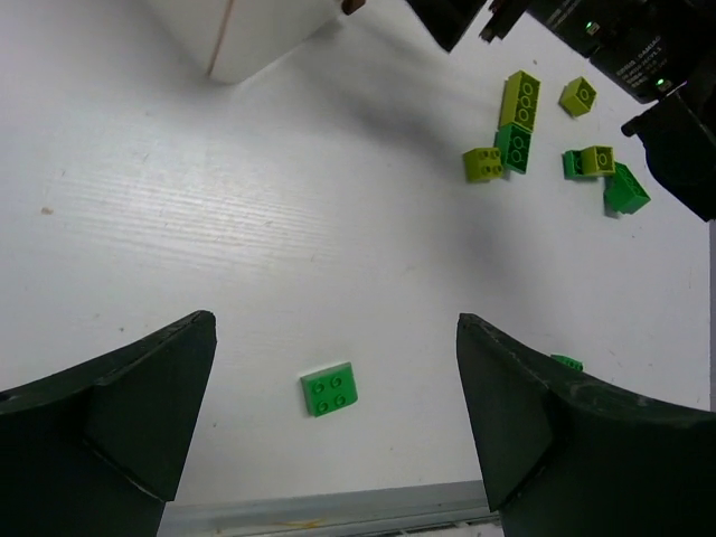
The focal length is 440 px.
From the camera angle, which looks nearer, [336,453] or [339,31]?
[336,453]

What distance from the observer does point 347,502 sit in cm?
39.0

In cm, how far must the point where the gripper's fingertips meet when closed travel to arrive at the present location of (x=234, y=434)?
24.6

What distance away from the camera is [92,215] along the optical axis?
31.5cm

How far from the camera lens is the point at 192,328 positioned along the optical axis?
0.130 meters

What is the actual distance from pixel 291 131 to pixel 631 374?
526 mm

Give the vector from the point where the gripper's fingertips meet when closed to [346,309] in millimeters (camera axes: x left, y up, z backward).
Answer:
(-2, -16, -249)

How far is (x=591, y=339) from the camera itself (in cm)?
53.9

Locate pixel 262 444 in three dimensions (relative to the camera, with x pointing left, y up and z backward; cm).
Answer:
(7.2, -14.1, -35.9)

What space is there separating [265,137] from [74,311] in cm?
20.0

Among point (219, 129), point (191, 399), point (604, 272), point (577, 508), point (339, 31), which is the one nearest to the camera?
point (577, 508)

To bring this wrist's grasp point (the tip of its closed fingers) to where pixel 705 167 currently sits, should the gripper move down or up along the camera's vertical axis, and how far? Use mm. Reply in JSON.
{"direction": "up", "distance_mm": 79}

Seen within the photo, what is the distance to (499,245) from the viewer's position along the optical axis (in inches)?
18.98

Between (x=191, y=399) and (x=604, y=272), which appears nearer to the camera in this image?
(x=191, y=399)

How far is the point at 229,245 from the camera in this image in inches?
14.05

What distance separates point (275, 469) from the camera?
36.2cm

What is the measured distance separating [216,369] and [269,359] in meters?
0.043

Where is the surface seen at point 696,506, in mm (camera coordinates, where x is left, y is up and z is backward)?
(-40, -27, -50)

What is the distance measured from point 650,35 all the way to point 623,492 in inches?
11.70

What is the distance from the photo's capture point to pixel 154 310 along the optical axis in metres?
0.330

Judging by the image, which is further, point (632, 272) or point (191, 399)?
point (632, 272)

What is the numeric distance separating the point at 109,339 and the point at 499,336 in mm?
294

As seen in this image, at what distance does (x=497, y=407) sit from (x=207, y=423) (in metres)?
0.289

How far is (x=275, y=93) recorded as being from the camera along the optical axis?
38.0 centimetres

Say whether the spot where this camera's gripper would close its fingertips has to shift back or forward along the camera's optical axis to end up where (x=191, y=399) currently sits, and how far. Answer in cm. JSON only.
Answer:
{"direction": "back", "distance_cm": 1.9}

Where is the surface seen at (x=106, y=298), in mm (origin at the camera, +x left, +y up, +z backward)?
(176, -18, -316)

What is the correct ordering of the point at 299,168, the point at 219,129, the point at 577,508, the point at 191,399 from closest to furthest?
the point at 577,508 < the point at 191,399 < the point at 219,129 < the point at 299,168
